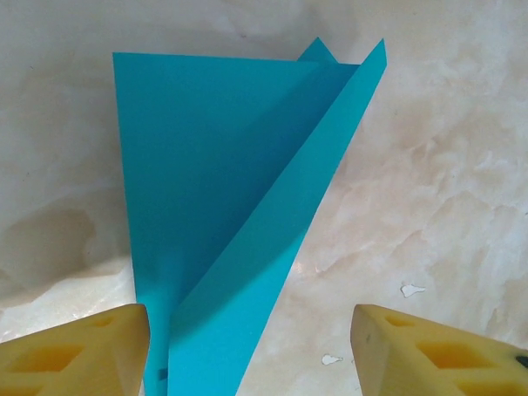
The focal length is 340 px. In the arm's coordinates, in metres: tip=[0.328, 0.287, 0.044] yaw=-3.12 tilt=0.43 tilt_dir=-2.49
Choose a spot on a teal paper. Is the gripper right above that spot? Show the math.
Teal paper: pixel (234, 144)
Where the gripper would land: (238, 302)
Offset right in the image ≈ 0.002 m
Offset up in the image ≈ 0.047 m
Image right, in the arm's axes = (cos(yaw), sin(yaw)) = (cos(-3.12), sin(-3.12)) = (-1.000, -0.022)
Image up, in the arm's axes = (-sin(yaw), cos(yaw)) = (0.022, -1.000)
Move = offset right * image right + offset up * image up = 0.002 * (-1.000, -0.022) + 0.047 * (0.022, -1.000) = (-0.001, -0.047) m
Goal = tip + move = (0.328, 0.287) + (-0.001, -0.047) = (0.327, 0.240) m
Distance to move = sqrt((-0.001)^2 + (-0.047)^2) = 0.047 m
Lined up (within 0.02 m)? 0.047 >= 0.02, so no
